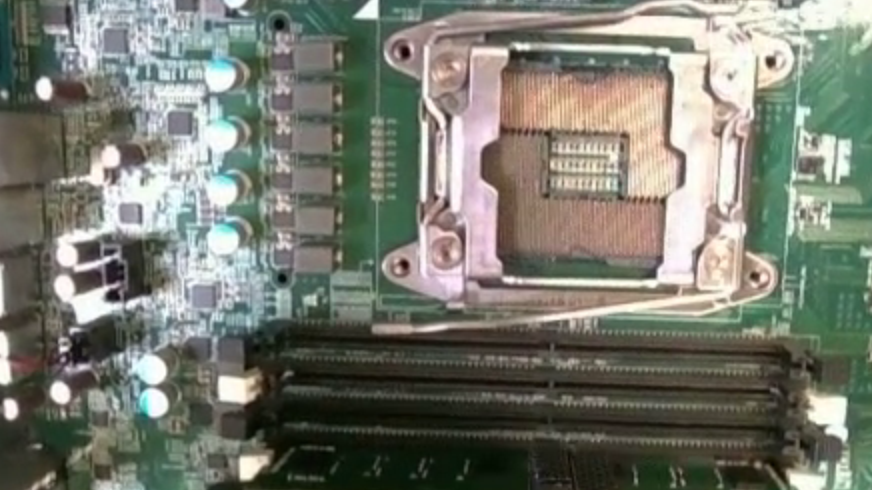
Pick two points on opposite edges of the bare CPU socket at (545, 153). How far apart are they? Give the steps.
Actual size: about 8.2 cm
Endpoints: (421, 153), (749, 153)
Size in the image = 749 - 421 = 328 px
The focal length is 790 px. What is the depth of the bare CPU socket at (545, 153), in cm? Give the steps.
Distance from the camera = focal length * actual size / size in the image = 790 * 8.2 / 328 = 19.7 cm
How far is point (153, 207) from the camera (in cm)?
21.0
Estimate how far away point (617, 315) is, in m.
0.207
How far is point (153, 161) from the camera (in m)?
0.208
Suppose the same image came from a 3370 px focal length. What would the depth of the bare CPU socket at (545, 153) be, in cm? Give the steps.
Distance from the camera = focal length * actual size / size in the image = 3370 * 8.2 / 328 = 84.2 cm
